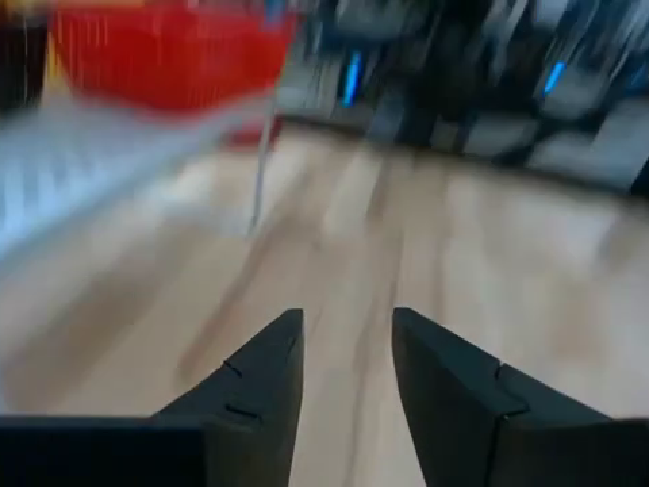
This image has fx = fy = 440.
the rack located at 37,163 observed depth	19 centimeters
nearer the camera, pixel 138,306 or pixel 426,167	pixel 138,306
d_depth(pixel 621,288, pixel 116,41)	20 centimeters
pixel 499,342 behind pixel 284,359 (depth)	27 centimeters
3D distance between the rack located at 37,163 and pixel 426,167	55 centimeters
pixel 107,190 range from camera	18 centimeters
